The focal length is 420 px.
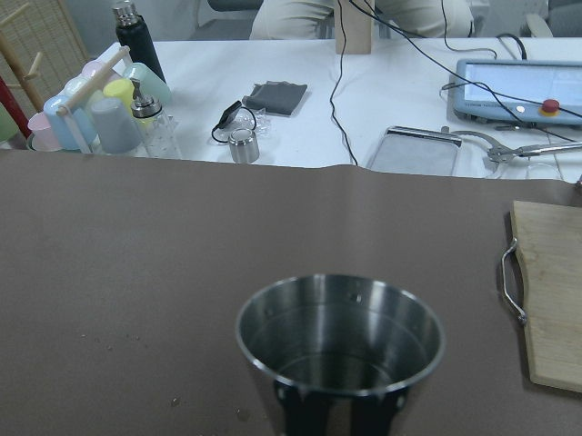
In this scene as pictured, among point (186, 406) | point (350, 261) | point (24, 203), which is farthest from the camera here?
point (24, 203)

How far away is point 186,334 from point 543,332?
0.375 m

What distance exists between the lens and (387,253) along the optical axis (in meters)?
0.529

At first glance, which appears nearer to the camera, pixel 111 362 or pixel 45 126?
pixel 111 362

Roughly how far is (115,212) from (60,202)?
103mm

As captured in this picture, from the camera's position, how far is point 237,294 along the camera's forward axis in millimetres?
510

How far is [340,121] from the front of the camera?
929mm

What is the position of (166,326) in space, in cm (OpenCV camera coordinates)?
(-14.4, 12.3, 49.0)

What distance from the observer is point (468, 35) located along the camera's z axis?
1.219 metres

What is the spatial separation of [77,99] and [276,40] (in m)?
0.672

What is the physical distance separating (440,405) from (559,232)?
263 millimetres

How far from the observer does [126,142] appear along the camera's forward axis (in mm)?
780

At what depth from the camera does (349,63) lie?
1.109 metres

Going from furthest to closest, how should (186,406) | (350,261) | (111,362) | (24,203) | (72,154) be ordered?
(72,154)
(24,203)
(350,261)
(111,362)
(186,406)

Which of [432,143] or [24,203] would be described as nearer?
[24,203]

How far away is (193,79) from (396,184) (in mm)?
742

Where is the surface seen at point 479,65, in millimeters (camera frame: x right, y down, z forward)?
(431, -355, 967)

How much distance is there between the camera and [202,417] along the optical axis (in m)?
0.414

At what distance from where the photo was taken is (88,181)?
69.4 centimetres

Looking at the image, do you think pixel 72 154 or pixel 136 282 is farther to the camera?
pixel 72 154

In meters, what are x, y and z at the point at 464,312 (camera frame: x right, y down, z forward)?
(0.190, 0.101, 0.464)

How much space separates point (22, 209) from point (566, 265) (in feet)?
2.485

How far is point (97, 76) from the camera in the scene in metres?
0.809
